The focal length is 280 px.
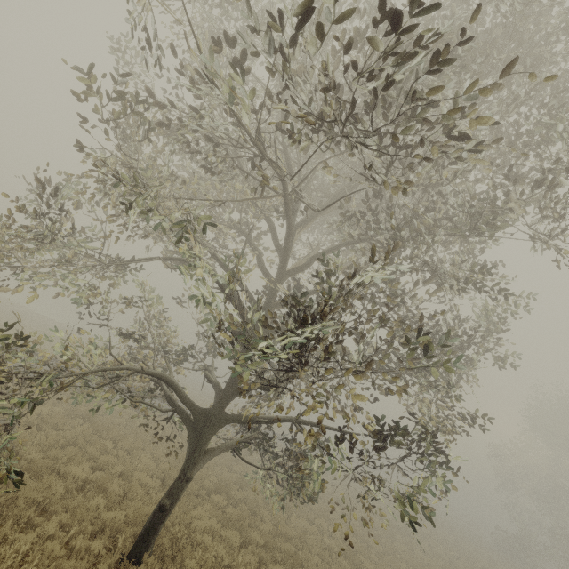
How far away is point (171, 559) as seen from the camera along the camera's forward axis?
755 centimetres

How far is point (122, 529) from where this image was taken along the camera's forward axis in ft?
25.0

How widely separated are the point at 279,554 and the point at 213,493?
314 centimetres

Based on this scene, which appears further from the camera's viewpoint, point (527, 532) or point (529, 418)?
point (529, 418)

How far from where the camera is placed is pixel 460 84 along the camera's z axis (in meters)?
6.24

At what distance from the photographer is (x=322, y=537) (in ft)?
40.4

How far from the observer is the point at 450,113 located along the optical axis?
8.05 feet

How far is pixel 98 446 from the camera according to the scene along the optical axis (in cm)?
1063

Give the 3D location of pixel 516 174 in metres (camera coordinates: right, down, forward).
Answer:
(5.53, -2.61, 6.77)

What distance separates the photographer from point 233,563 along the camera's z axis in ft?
26.2

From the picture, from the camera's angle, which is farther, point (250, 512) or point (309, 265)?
point (250, 512)

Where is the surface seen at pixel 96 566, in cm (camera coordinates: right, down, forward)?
(-427, 640, 645)

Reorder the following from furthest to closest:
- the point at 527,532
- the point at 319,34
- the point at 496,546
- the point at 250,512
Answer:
the point at 496,546, the point at 527,532, the point at 250,512, the point at 319,34

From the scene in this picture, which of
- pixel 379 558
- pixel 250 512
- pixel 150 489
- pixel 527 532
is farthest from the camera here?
pixel 527 532

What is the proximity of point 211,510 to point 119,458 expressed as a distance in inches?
166

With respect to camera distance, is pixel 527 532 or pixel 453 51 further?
pixel 527 532

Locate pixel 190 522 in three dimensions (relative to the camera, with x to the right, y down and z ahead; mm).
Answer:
(-3225, 8177, 9781)

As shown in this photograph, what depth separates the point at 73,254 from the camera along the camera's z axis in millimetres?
7309

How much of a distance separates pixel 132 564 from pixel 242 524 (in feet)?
20.1

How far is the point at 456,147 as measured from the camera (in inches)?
277

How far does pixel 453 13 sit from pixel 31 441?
1721 cm

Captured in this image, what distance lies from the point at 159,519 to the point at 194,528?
2.82m

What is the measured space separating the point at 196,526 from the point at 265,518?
4.60 metres
